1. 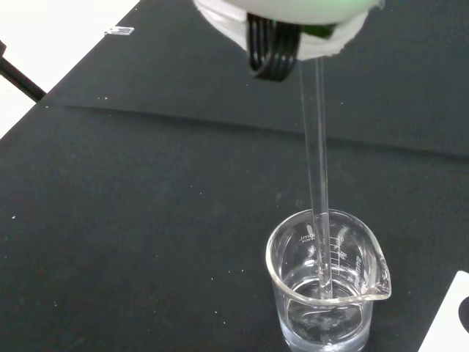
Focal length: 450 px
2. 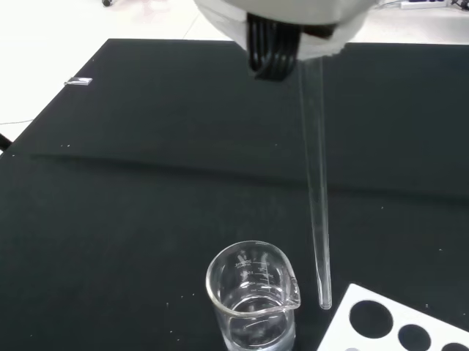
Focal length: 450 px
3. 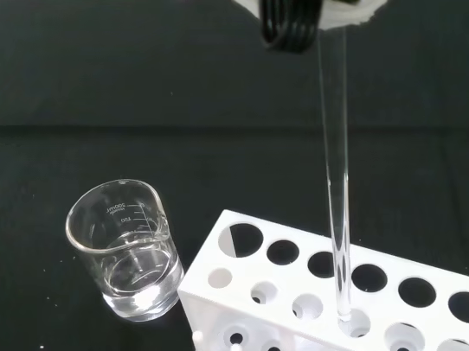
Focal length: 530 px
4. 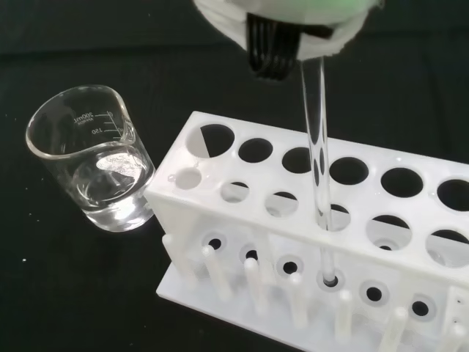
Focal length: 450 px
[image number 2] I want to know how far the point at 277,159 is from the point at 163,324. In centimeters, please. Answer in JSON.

{"estimate_cm": 25.5}

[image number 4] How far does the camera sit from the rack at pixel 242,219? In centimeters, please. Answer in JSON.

{"estimate_cm": 24.6}

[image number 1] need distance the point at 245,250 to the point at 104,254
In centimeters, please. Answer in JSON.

{"estimate_cm": 13.1}

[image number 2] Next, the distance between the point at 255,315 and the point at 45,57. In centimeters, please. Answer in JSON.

{"estimate_cm": 250.2}

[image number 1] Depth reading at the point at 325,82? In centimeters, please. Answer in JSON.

{"estimate_cm": 54.8}

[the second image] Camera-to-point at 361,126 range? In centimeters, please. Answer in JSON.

{"estimate_cm": 61.1}

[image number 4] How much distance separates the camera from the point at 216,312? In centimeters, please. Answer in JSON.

{"estimate_cm": 30.7}

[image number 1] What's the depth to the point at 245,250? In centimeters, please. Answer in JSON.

{"estimate_cm": 39.9}

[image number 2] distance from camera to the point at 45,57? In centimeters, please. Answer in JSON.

{"estimate_cm": 246.4}

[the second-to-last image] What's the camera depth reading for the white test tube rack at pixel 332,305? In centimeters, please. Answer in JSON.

{"estimate_cm": 31.9}

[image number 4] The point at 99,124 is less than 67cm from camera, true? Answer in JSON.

{"estimate": true}

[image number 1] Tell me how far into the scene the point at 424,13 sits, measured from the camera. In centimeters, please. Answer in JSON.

{"estimate_cm": 62.0}

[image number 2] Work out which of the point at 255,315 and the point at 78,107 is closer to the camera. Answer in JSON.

{"estimate": "point at 255,315"}

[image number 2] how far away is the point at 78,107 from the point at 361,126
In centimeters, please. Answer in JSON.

{"estimate_cm": 43.9}

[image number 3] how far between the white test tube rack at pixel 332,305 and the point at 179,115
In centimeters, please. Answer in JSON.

{"estimate_cm": 34.5}

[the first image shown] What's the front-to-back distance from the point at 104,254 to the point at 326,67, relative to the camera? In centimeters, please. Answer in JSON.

{"estimate_cm": 15.1}

